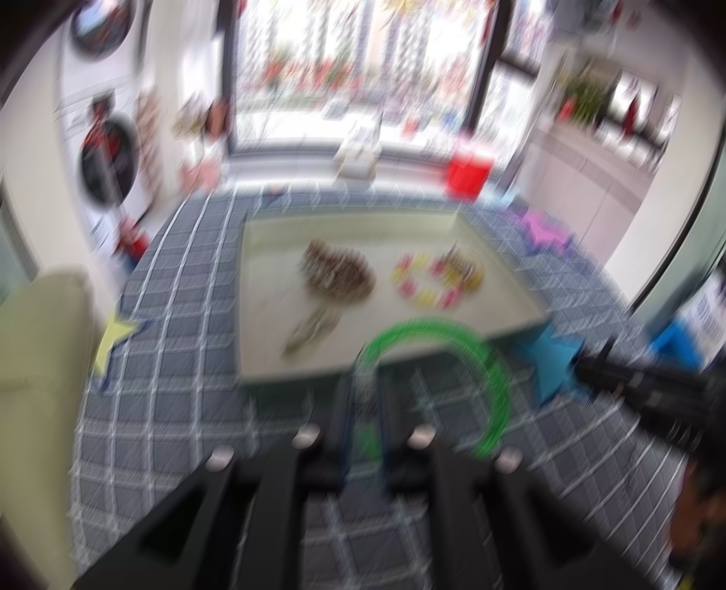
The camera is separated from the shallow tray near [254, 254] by 28 cm.
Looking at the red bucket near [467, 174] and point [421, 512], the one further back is the red bucket near [467, 174].
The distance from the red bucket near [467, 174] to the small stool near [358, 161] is 74 cm.
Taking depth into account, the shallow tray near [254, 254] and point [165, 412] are 19 cm apart.
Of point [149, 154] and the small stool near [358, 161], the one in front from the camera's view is point [149, 154].
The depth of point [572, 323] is 29 cm.
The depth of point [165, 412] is 16 cm.
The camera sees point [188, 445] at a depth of 15 cm.
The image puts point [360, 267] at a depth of 27 cm.
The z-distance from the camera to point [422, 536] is 13 cm.
